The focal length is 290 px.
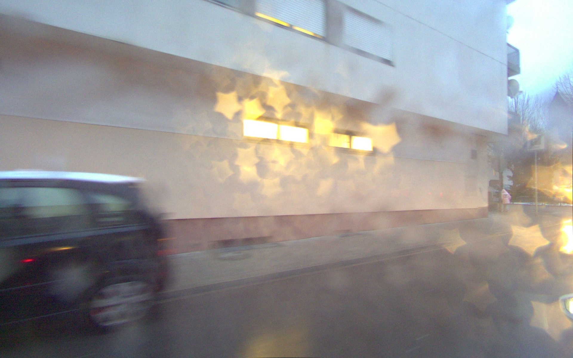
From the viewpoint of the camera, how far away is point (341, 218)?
30.0 feet

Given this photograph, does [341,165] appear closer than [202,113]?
No

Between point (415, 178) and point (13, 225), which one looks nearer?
point (13, 225)

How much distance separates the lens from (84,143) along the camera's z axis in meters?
5.67

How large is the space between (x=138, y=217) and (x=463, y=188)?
13320 millimetres

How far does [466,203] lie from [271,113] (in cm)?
1021

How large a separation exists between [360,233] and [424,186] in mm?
4052

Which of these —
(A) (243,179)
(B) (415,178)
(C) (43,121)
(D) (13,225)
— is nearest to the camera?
(D) (13,225)

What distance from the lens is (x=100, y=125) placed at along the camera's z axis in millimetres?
5816

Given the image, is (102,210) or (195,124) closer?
(102,210)

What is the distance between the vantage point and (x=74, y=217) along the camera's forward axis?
294cm

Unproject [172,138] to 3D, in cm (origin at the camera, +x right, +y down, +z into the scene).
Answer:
(-258, -90, 650)

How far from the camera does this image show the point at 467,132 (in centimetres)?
1318

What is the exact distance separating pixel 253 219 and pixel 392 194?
5.42 m

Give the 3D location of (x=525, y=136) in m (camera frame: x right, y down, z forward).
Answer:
(12.55, -2.30, 15.59)

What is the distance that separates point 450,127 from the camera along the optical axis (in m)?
12.4

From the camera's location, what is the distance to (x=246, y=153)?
743 centimetres

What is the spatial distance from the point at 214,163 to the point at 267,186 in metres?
1.51

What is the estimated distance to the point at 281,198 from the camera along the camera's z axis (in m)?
7.99

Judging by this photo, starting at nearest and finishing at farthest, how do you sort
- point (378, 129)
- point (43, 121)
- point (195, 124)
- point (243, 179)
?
point (43, 121) → point (195, 124) → point (243, 179) → point (378, 129)

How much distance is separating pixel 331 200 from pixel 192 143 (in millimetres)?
4331

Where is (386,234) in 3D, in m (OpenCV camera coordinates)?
(2.82, 1.46, 8.45)

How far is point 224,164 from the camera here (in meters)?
7.12
